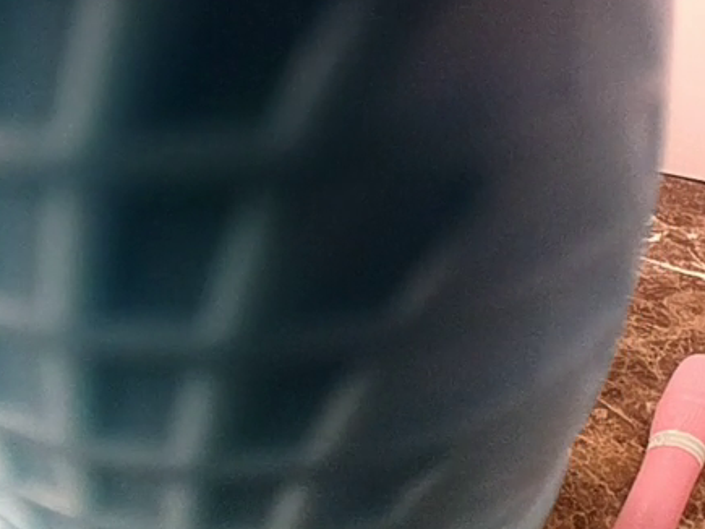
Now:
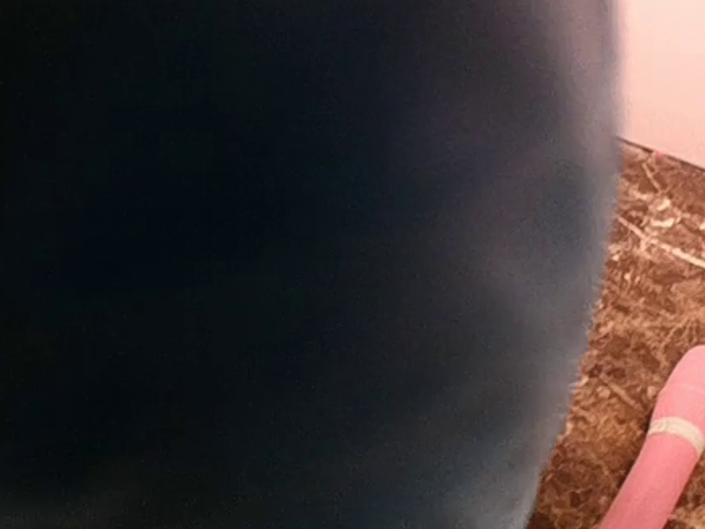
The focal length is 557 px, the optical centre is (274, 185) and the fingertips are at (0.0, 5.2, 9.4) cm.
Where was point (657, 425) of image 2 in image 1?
[655, 440]
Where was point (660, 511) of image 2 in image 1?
[664, 526]
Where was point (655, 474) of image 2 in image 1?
[656, 489]
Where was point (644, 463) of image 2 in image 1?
[644, 479]
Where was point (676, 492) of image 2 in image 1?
[680, 504]
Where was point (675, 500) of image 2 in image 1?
[679, 512]
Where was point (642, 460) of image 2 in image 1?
[642, 475]
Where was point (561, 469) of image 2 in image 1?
[563, 494]
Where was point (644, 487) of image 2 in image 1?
[645, 503]
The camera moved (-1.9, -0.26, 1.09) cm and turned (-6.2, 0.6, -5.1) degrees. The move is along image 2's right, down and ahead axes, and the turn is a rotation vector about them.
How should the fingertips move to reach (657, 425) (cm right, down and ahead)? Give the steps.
In image 1: (655, 440)
Lens distortion: too large to triangulate
Estimated depth ≈ 23.8 cm
Right of the camera ≈ 21.2 cm
Down from the camera ≈ 13.3 cm
From the fingertips = (right, down, depth) − fingertips = (21.2, 13.3, 23.8) − (0.0, 5.2, 9.4) = (21.2, 8.1, 14.4) cm
Between the fingers? no
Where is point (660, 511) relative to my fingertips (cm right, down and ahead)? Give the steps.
In image 1: (664, 526)
Lens distortion: too large to triangulate
Estimated depth ≈ 20.1 cm
Right of the camera ≈ 19.6 cm
Down from the camera ≈ 16.6 cm
From the fingertips = (right, down, depth) − fingertips = (19.6, 16.6, 20.1) − (0.0, 5.2, 9.4) = (19.6, 11.4, 10.7) cm
Between the fingers? no
